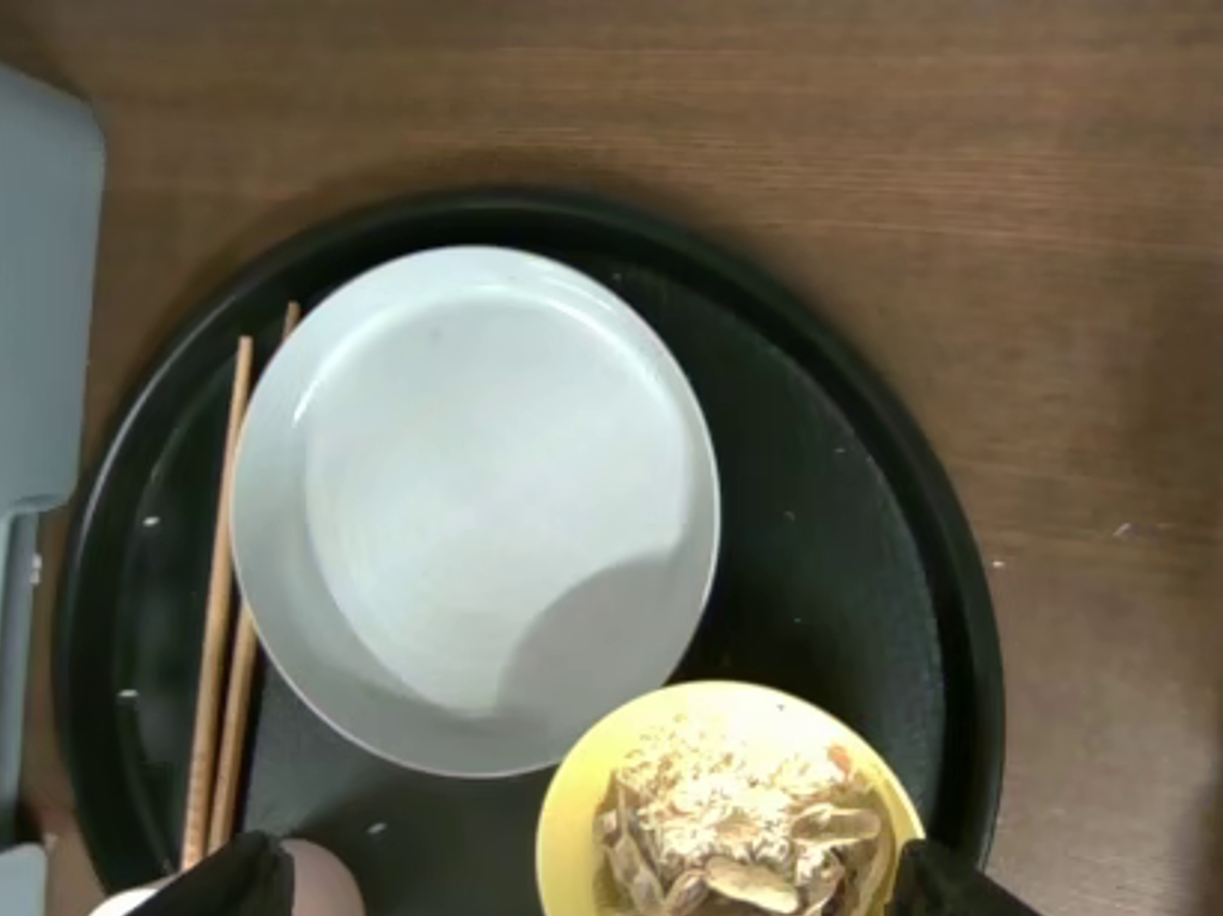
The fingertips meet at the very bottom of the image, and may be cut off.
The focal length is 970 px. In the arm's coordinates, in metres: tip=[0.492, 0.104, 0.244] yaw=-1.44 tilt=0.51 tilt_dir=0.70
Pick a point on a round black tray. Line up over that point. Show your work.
Round black tray: pixel (846, 614)
Going straight down, the gripper lands at: (793, 635)
Error right in the picture ≈ 0.017 m
Error up in the picture ≈ 0.008 m
Picture right, in the arm's axes = (cos(yaw), sin(yaw)) = (cos(-1.44), sin(-1.44)) = (0.130, -0.991)
Picture up, in the arm's axes = (-sin(yaw), cos(yaw)) = (0.991, 0.130)
Move = error right * picture right + error up * picture up = 0.017 * (0.130, -0.991) + 0.008 * (0.991, 0.130) = (0.010, -0.016) m
Goal = tip + move = (0.492, 0.104) + (0.010, -0.016) = (0.502, 0.088) m
Distance to move = sqrt(0.010^2 + (-0.016)^2) = 0.019 m
Lined up already (within 0.02 m)? 0.019 < 0.02, so yes
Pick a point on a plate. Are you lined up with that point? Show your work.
Plate: pixel (477, 486)
Going straight down, the gripper lands at: (793, 635)
Error right in the picture ≈ -0.115 m
Error up in the picture ≈ 0.051 m
Picture right, in the arm's axes = (cos(yaw), sin(yaw)) = (cos(-1.44), sin(-1.44)) = (0.130, -0.991)
Picture up, in the arm's axes = (-sin(yaw), cos(yaw)) = (0.991, 0.130)
Move = error right * picture right + error up * picture up = -0.115 * (0.130, -0.991) + 0.051 * (0.991, 0.130) = (0.036, 0.121) m
Goal = tip + move = (0.492, 0.104) + (0.036, 0.121) = (0.528, 0.225) m
Distance to move = sqrt(0.036^2 + 0.121^2) = 0.126 m
Lined up (within 0.02 m)? 0.126 >= 0.02, so no
